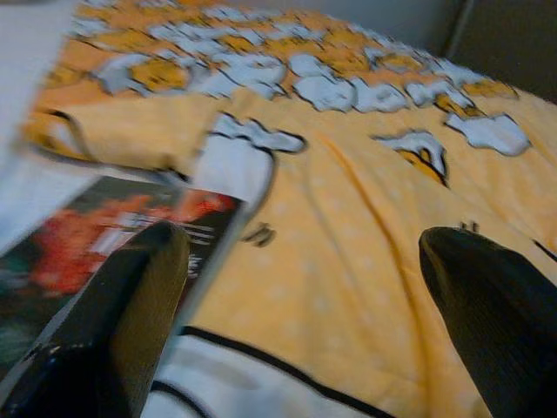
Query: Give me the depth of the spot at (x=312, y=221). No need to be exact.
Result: The spot at (x=312, y=221) sits about 0.26 m away.
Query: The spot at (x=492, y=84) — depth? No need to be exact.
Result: Close to 0.67 m.
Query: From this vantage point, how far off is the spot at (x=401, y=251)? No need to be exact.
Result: The depth is 0.26 m.
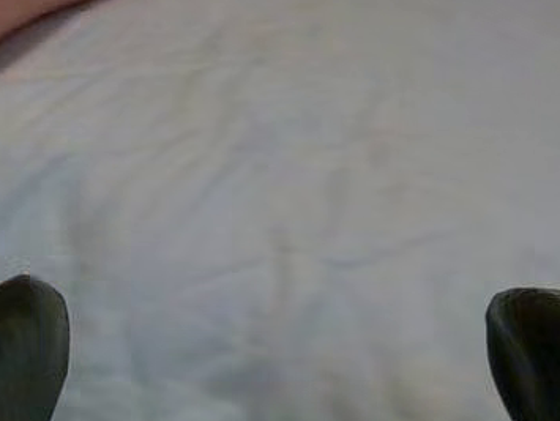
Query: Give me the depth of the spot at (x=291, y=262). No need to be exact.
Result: The spot at (x=291, y=262) sits about 0.32 m away.
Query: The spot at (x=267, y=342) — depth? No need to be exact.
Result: Close to 0.29 m.
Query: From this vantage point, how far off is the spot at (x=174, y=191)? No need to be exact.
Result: The depth is 0.37 m.
